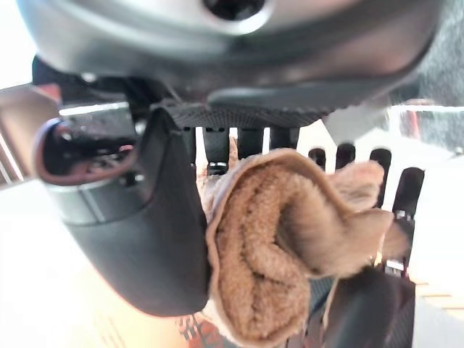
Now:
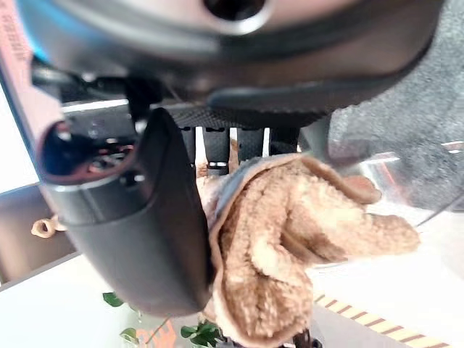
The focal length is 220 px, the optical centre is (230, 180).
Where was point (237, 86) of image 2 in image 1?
on the gripper
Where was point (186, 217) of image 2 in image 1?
on the gripper
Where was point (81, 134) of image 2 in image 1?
on the gripper
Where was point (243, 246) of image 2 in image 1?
moved
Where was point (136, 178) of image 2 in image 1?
on the gripper
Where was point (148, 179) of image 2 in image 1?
on the gripper
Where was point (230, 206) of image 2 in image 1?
moved
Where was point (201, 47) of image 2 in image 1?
moved
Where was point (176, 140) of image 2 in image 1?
on the gripper
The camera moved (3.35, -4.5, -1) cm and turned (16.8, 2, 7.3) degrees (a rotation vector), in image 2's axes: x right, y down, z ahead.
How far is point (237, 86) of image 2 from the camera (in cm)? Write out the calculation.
Same point in image 1: it moves with the camera, so can't triangulate
Estimated depth ≈ 5.0 cm
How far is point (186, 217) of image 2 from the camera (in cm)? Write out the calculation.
Same point in image 1: it moves with the camera, so can't triangulate
Estimated depth ≈ 7.3 cm
